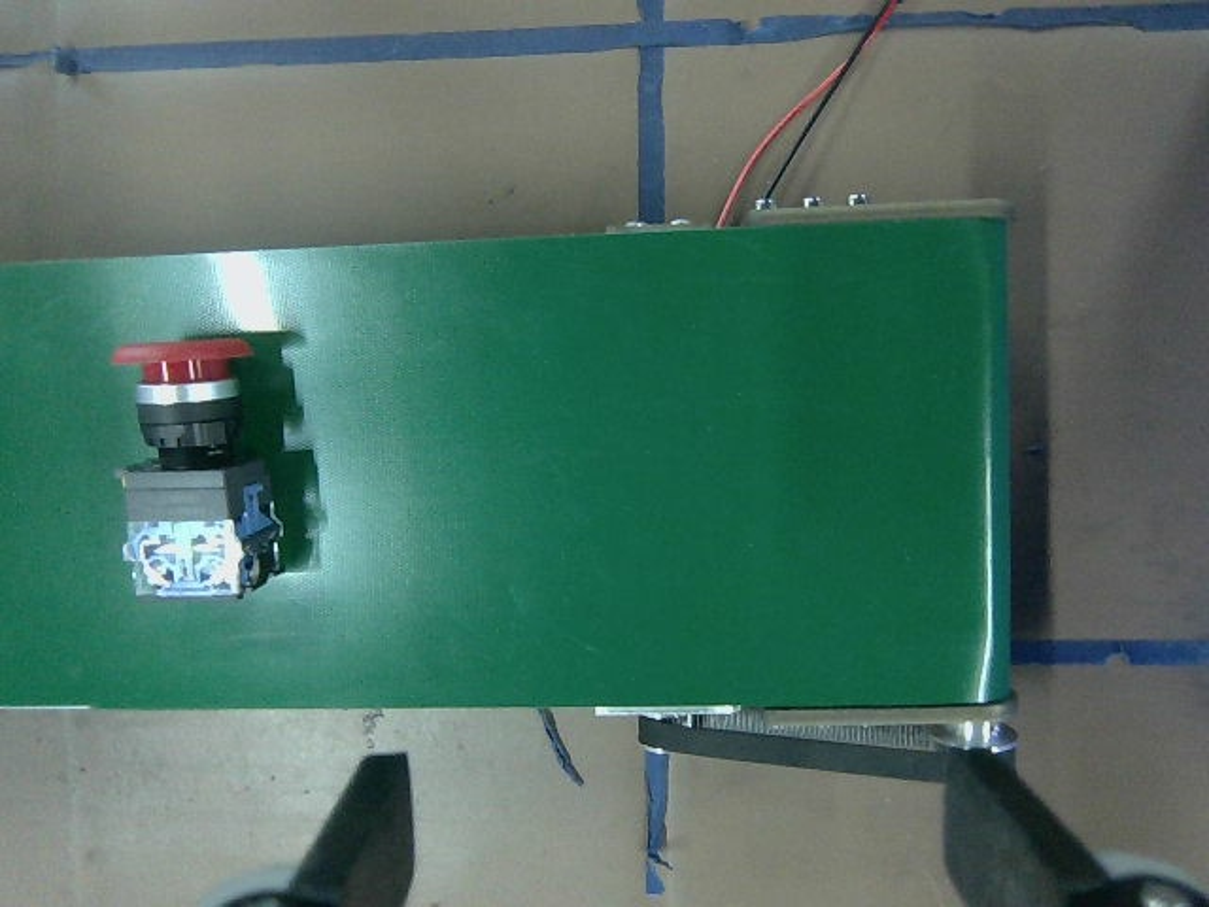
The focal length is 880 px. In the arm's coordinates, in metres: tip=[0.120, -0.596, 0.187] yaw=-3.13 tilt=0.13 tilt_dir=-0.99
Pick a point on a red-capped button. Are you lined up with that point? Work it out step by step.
Red-capped button: at (178, 359)
Going straight down, the gripper lands at: (673, 631)
Error right in the picture ~ -0.151 m
Error up in the picture ~ 0.090 m
Picture right, in the arm's axes = (cos(yaw), sin(yaw)) = (cos(-3.13), sin(-3.13)) = (-1.000, -0.012)
Picture up, in the arm's axes = (-sin(yaw), cos(yaw)) = (0.012, -1.000)
Move = error right * picture right + error up * picture up = -0.151 * (-1.000, -0.012) + 0.090 * (0.012, -1.000) = (0.152, -0.088) m
New position = tip + move = (0.120, -0.596) + (0.152, -0.088) = (0.272, -0.684) m
Length of the move = sqrt(0.152**2 + (-0.088)**2) = 0.176 m
Lined up (within 0.02 m)? 0.176 >= 0.02, so no
